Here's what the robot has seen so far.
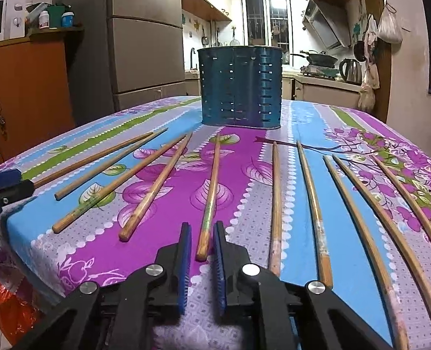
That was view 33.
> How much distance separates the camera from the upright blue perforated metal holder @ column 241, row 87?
334 mm
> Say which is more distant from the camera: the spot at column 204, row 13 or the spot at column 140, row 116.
The spot at column 204, row 13
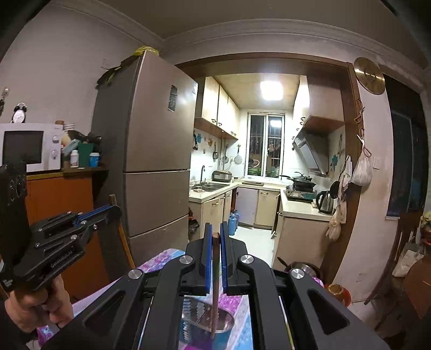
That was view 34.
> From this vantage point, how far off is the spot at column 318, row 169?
1830 mm
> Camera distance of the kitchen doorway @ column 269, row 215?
2803 mm
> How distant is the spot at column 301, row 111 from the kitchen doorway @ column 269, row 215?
1830 mm
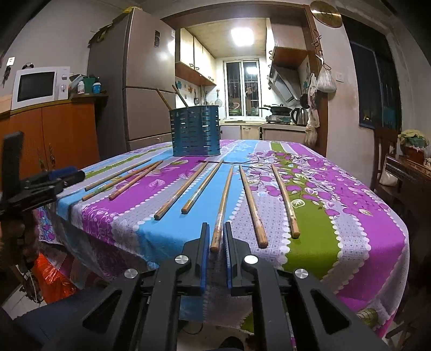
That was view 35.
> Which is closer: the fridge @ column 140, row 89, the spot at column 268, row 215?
The spot at column 268, row 215
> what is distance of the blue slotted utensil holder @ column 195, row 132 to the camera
434 mm
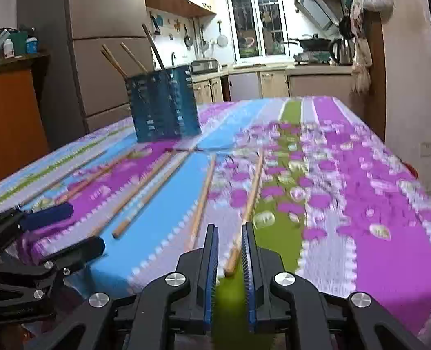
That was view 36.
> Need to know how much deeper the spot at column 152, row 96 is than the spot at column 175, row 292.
382 mm
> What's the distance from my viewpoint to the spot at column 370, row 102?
1283 mm
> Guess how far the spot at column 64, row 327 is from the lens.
51 mm
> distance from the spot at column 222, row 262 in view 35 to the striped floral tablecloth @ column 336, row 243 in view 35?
95 mm
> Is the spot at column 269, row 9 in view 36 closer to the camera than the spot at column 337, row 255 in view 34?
No
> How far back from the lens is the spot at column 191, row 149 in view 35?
454 mm
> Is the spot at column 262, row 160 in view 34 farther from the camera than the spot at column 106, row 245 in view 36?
Yes
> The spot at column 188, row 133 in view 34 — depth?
1136 mm
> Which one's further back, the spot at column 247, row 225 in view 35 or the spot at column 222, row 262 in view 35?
The spot at column 247, row 225 in view 35
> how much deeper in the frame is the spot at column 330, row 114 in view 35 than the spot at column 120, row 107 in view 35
210 mm
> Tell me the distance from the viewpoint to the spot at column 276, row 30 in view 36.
3064 mm
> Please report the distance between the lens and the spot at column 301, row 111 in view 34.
1676 mm
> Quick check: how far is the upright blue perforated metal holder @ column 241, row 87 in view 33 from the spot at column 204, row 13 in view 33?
2838 mm
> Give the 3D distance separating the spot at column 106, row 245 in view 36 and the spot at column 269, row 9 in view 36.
3742 mm
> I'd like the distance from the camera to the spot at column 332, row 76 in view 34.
981 mm
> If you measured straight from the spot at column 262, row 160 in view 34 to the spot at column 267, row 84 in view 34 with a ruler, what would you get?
1671 mm
